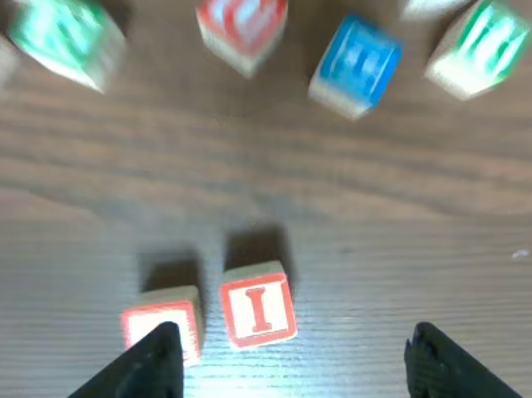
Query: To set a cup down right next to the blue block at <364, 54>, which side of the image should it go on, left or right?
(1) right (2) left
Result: (1) right
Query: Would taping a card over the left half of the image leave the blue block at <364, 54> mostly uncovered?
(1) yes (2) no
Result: (1) yes
